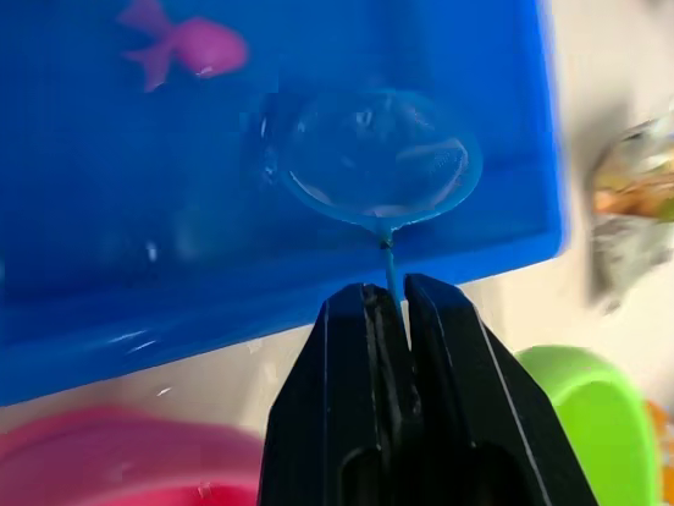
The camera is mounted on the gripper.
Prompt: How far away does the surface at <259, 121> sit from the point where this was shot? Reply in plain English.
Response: The distance from the camera to the surface at <259, 121> comes out to 18.8 cm.

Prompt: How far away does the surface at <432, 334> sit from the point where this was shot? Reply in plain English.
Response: The distance from the camera to the surface at <432, 334> comes out to 7.0 cm.

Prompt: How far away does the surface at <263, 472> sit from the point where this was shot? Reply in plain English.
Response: The distance from the camera to the surface at <263, 472> comes out to 5.8 cm.

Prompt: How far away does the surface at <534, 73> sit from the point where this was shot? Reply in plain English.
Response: The distance from the camera to the surface at <534, 73> comes out to 18.7 cm.

